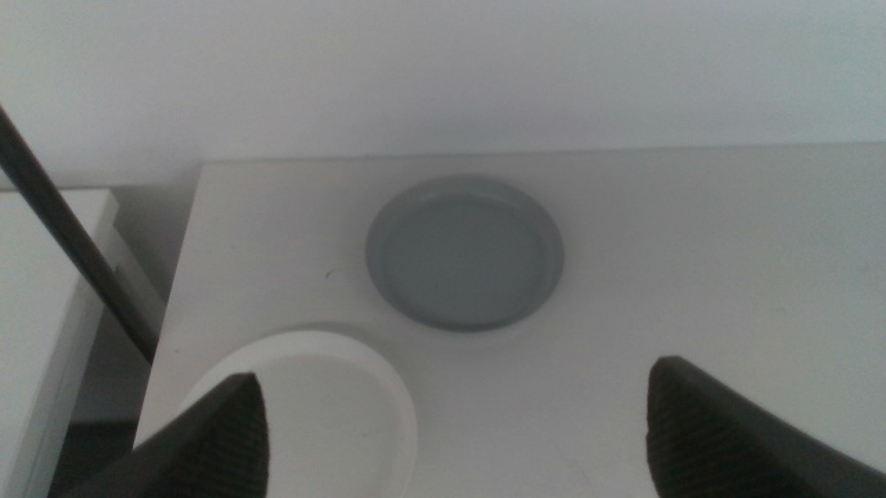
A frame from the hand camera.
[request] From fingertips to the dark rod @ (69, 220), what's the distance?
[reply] Approximately 40.8 centimeters
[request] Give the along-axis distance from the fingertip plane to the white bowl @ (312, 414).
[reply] Approximately 32.3 centimeters
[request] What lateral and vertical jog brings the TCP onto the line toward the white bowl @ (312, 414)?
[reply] 10.8 centimeters left, then 23.1 centimeters down
